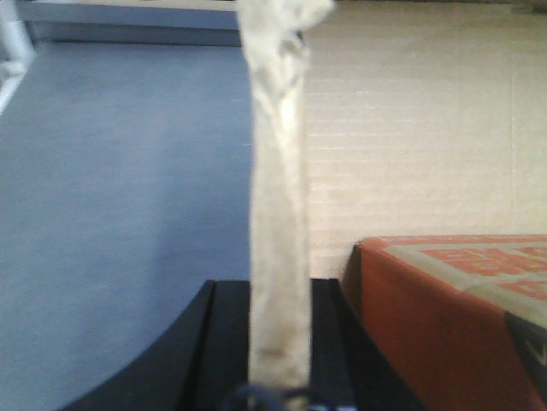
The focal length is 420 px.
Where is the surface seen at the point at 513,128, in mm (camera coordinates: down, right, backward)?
(-36, 153, -262)

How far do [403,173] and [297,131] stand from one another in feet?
0.648

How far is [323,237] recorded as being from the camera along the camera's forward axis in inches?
9.60

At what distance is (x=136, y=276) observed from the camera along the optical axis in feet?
1.692

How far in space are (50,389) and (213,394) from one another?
0.444 meters

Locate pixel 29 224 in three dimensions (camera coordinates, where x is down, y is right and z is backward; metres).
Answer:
(0.050, -0.300, -0.546)

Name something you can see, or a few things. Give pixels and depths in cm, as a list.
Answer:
- red-orange box (444, 317): 14.0 cm

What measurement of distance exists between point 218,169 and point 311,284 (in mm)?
549

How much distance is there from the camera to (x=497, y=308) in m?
0.121

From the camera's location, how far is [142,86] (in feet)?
2.480

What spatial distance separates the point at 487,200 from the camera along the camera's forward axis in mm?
258

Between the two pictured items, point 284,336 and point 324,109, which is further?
point 324,109

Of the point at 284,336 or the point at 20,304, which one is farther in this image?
the point at 20,304

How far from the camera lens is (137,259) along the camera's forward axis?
531 millimetres

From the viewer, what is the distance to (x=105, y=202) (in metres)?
0.583

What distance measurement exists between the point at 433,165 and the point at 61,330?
0.416 metres

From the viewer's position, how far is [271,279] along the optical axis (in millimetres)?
70

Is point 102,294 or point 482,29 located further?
point 102,294
